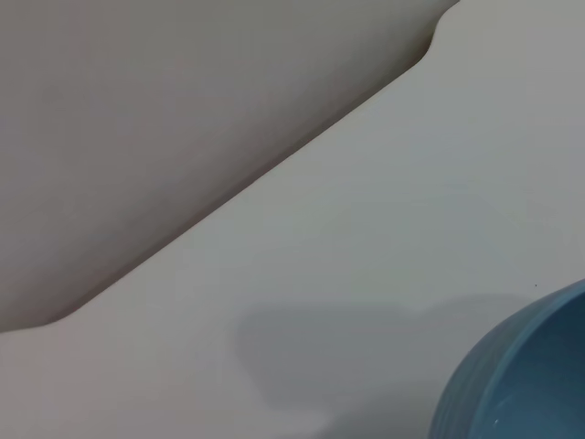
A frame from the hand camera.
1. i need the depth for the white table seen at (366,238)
14 inches.
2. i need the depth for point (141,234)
16 inches.
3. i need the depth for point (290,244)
14 inches.
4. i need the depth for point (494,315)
12 inches.
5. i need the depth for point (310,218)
14 inches.
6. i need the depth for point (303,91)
16 inches.
